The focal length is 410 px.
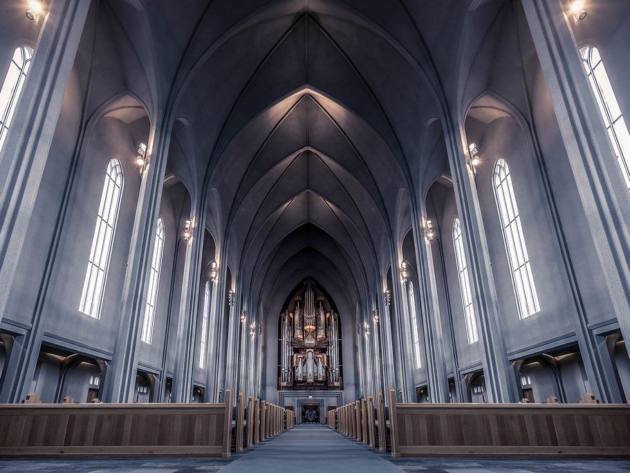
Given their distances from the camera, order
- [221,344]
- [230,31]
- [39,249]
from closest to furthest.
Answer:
[39,249], [230,31], [221,344]

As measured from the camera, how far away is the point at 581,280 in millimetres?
10459

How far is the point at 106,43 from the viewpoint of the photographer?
1160 centimetres

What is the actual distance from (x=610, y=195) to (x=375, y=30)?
958cm

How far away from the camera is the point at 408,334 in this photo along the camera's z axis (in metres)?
18.5

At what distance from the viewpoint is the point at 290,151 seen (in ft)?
68.0

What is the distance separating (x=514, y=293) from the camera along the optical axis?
13553 mm

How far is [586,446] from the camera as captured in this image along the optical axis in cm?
582

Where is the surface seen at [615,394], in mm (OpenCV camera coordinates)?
(6892, 3620, 9404)

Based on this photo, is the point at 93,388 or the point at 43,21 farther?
the point at 93,388

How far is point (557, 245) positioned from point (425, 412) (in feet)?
24.1

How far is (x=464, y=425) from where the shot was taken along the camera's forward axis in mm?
6225

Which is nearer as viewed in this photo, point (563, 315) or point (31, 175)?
point (31, 175)

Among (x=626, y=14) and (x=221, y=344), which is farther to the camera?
(x=221, y=344)

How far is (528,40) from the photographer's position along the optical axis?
37.3 feet

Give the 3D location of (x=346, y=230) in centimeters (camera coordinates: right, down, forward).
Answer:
(208, -37, 2737)

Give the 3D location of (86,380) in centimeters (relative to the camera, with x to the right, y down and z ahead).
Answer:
(-792, 498, 1422)

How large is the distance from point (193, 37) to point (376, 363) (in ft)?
71.3

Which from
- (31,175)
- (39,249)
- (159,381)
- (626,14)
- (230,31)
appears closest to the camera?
(31,175)

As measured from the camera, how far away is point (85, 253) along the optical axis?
12.7 meters

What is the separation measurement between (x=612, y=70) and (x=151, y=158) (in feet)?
37.3

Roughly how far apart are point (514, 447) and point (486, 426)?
44cm

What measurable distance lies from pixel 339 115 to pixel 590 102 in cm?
1258
